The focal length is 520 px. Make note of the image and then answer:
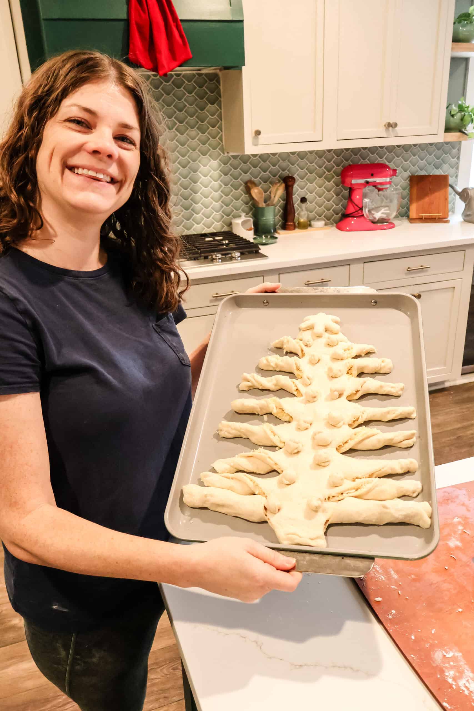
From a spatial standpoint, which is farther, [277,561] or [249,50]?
[249,50]

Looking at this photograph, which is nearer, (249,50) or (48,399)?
(48,399)

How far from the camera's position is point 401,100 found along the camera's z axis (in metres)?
3.05

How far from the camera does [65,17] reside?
6.96ft

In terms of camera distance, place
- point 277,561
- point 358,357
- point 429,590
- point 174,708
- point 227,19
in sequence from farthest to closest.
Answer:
point 227,19, point 174,708, point 358,357, point 429,590, point 277,561

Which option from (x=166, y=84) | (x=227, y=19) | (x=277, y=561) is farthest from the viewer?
(x=166, y=84)

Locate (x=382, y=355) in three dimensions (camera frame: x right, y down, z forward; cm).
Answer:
(33, 0, 119)

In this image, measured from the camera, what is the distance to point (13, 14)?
218cm

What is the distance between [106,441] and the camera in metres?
0.92

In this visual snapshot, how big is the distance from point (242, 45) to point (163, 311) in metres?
1.91

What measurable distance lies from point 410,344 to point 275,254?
1.70 metres

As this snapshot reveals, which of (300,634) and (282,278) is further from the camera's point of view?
(282,278)

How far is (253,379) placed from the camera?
1.09 m

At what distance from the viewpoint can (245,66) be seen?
2.64m

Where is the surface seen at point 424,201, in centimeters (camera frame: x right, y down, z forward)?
(125, -103, 351)

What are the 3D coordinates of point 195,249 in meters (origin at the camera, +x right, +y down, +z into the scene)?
(-0.22, -0.57, 2.81)

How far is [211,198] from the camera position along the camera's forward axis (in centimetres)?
319

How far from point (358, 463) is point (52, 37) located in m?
2.16

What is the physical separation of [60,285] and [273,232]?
2.48 meters

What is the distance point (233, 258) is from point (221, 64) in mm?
904

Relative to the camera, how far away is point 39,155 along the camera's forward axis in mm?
905

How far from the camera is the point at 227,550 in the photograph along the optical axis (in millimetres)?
697

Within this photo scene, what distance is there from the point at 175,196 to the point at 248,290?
0.94 meters
